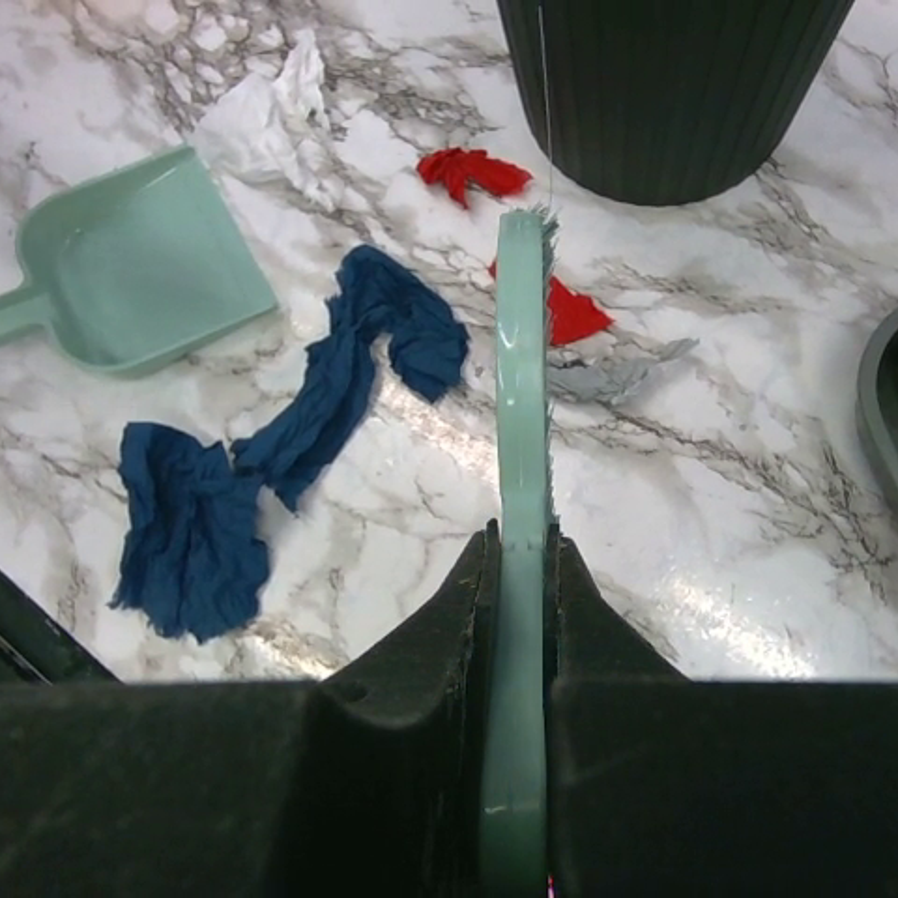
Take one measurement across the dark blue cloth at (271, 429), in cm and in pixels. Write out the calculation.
Actual size ≈ 25.8 cm
Edges: (118, 605), (408, 272)
Apparent size = sqrt((408 - 118)^2 + (605 - 272)^2) = 442 px
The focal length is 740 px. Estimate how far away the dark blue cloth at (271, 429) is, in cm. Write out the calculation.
Depth = focal length * actual size / apparent size = 740 * 25.8 / 442 = 43.2 cm
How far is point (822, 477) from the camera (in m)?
0.433
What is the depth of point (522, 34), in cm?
37.8
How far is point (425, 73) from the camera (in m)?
0.510
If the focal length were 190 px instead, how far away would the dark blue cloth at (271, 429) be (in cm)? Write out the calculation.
Depth = focal length * actual size / apparent size = 190 * 25.8 / 442 = 11.1 cm
